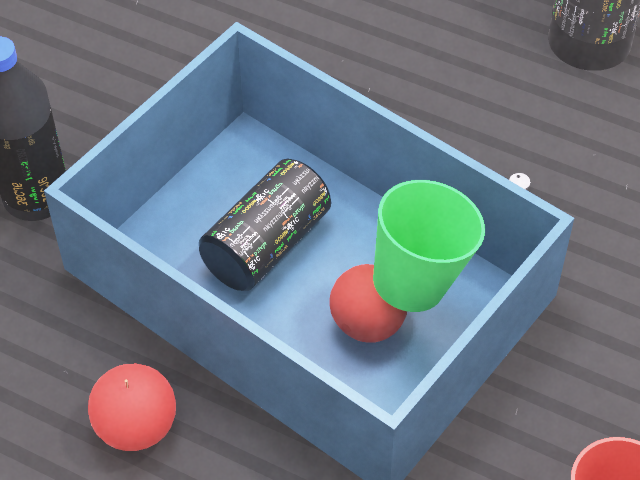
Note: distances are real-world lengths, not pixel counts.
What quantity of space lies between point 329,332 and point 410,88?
31.1 cm

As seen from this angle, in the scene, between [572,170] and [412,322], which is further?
[572,170]

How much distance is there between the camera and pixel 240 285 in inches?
51.14

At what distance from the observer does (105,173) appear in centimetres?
129.3

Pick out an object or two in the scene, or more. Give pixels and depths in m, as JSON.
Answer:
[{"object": "cup", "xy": [427, 234], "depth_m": 1.246}]

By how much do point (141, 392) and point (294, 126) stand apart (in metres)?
0.347

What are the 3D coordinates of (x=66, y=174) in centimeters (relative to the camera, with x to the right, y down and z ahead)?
(-22.3, -5.8, 125.2)

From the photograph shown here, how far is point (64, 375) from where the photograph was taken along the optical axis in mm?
1271

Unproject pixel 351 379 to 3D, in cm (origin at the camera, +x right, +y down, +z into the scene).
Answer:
(2.8, 12.4, 126.4)

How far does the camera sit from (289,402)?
1.202 meters

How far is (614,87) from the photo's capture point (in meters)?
1.470

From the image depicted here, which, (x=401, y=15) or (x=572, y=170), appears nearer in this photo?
(x=572, y=170)

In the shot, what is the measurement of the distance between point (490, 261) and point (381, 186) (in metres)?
0.129

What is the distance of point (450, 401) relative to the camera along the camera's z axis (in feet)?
3.942

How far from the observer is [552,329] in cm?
129.8

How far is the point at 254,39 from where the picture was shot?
1347 millimetres

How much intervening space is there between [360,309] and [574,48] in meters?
0.414

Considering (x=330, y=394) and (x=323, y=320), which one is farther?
(x=323, y=320)
